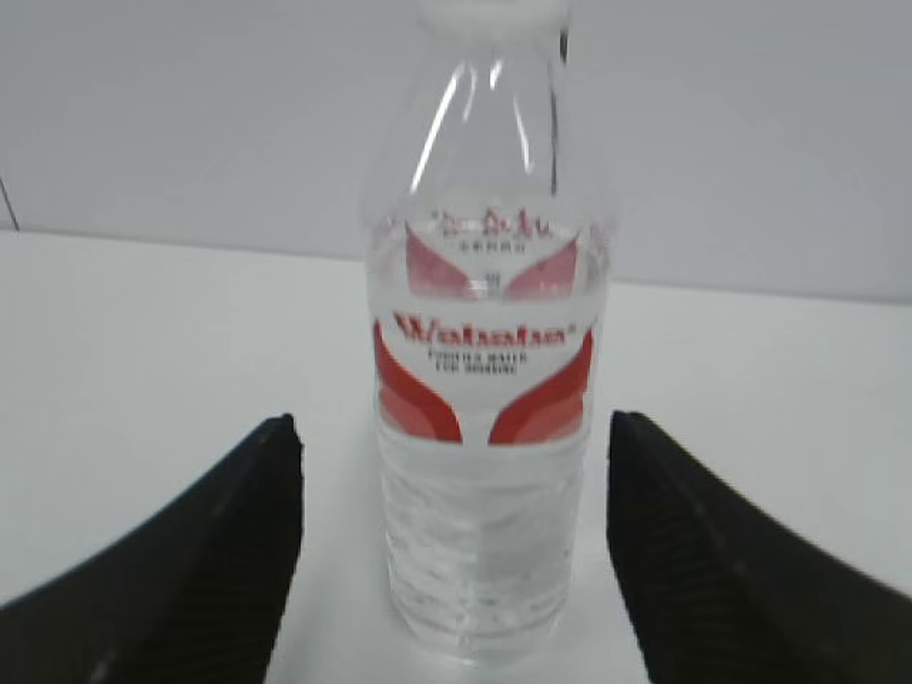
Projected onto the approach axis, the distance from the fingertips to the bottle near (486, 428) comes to 0.049 meters.
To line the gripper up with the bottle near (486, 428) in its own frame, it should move 0.009 meters to the right and 0.026 meters down.
